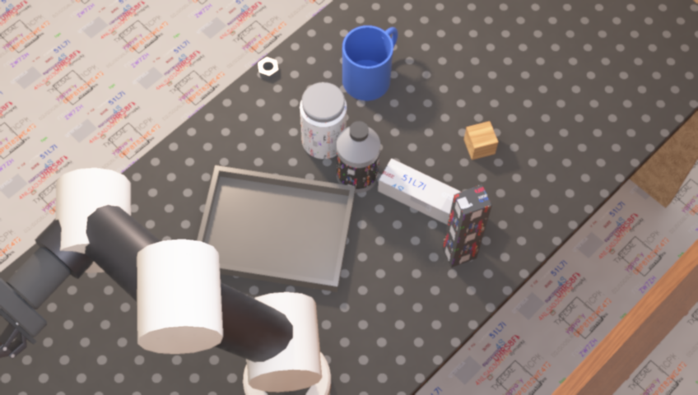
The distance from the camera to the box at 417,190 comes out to 185 centimeters.
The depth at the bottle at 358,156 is 179 centimeters.
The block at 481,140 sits 189 centimeters from the camera.
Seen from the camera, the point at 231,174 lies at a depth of 188 centimeters.
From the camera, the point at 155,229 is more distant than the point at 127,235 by 43 centimeters.
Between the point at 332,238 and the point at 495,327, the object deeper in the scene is the point at 495,327.
